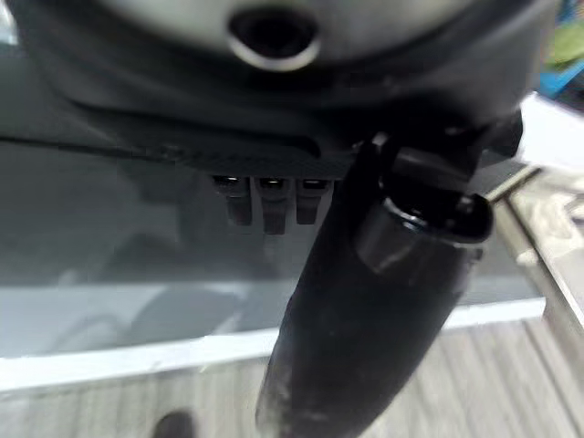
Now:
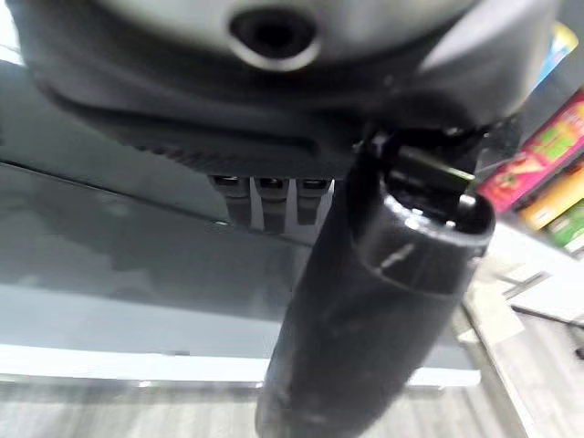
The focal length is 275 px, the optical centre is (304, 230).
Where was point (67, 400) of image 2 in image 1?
[170, 321]
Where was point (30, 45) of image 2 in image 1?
on the gripper
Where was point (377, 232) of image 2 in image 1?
on the gripper
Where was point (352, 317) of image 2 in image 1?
on the gripper
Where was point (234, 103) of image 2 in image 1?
on the gripper
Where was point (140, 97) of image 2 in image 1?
on the gripper
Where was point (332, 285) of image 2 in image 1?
on the gripper
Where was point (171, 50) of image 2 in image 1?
on the gripper
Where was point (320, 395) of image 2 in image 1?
on the gripper
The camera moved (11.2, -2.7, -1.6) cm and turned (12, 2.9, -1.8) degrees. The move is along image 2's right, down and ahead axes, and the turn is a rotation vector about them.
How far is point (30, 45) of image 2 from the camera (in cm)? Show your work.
Match in image 1: it moves with the camera, so can't triangulate
Depth by eye ≈ 4.0 cm
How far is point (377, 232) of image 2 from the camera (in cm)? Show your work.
Match in image 1: it moves with the camera, so can't triangulate
Depth by eye ≈ 5.2 cm
